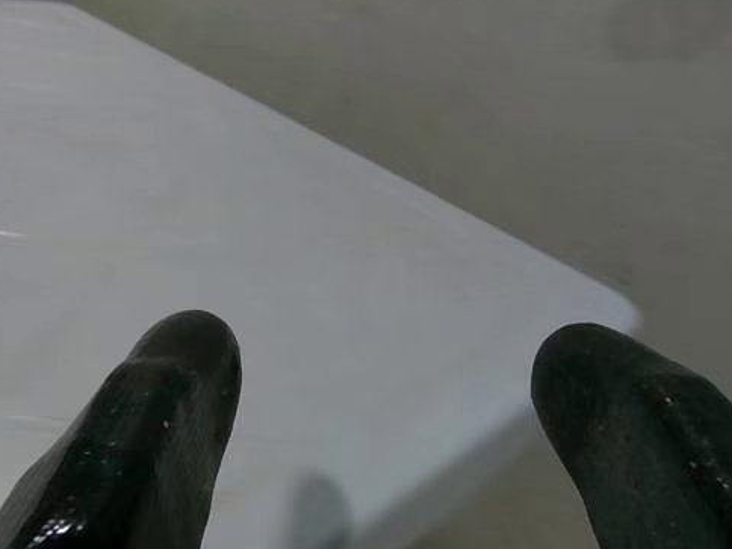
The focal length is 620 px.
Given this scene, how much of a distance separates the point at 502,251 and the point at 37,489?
340 mm

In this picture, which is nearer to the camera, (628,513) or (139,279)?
(628,513)

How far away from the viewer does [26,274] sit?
27.1 cm

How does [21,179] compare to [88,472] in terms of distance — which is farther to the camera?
[21,179]

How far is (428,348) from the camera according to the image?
27.8cm

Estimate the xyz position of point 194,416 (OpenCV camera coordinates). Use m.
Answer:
(-0.021, 0.018, 0.076)

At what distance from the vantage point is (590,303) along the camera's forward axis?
1.122 ft

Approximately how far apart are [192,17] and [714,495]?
2.956ft

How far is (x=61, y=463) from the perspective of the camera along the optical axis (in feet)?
0.201

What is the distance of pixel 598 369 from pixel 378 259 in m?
0.257

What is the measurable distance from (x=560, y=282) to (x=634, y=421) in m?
0.293

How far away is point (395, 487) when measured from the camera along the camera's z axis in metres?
0.205

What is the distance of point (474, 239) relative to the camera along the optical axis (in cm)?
38.5

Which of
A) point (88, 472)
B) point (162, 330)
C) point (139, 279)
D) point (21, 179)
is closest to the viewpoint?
point (88, 472)

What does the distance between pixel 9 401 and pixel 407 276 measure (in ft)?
0.646

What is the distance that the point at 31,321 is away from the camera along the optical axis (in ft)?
0.800

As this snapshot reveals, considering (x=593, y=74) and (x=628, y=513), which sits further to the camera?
(x=593, y=74)

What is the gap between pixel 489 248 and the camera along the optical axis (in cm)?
37.8

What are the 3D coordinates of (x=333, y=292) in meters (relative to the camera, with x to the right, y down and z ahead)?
(-0.016, 0.009, 0.304)

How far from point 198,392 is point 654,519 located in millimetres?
56

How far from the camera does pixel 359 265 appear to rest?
1.094 ft

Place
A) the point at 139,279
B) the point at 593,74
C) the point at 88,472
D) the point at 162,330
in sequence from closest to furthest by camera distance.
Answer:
the point at 88,472 → the point at 162,330 → the point at 139,279 → the point at 593,74

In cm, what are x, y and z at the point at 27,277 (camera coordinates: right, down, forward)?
(-15.0, 0.1, 26.9)
